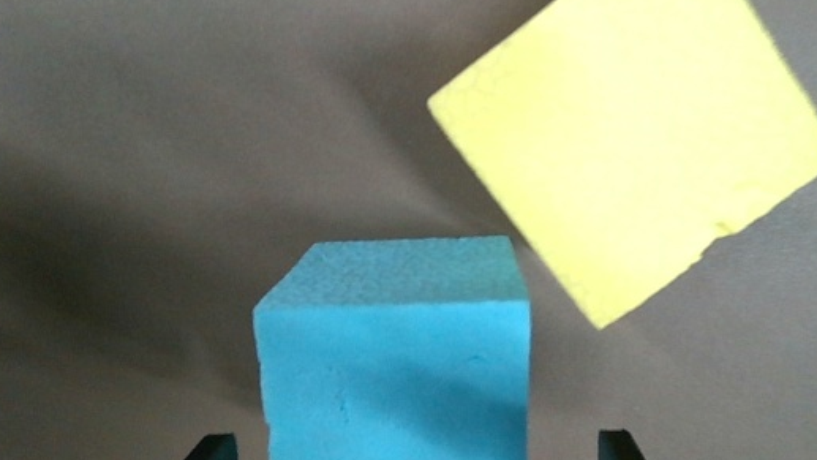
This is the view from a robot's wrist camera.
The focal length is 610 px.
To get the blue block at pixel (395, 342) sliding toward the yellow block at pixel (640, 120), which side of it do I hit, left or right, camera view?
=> left
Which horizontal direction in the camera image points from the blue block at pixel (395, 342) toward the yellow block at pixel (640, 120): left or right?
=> right
